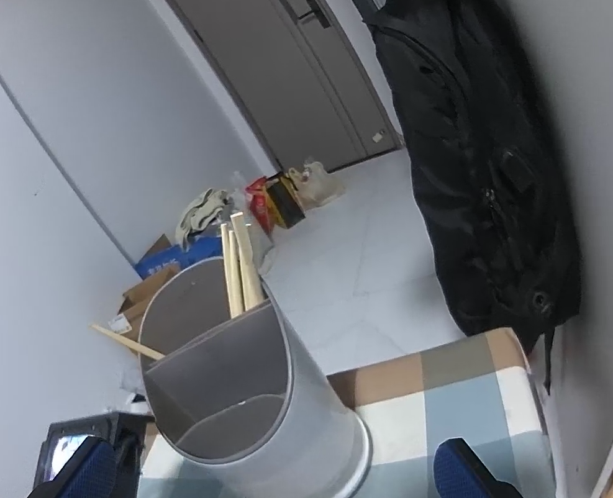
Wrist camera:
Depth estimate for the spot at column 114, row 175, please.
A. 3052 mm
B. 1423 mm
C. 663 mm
B. 1423 mm

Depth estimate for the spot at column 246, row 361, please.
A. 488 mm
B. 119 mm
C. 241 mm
C. 241 mm

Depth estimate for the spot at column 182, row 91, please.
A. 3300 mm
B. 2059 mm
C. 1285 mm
B. 2059 mm

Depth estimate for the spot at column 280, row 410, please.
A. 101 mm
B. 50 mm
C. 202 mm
C. 202 mm

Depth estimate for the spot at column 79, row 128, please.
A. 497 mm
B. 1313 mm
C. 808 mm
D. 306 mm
B. 1313 mm

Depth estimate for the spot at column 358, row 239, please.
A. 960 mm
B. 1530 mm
B. 1530 mm

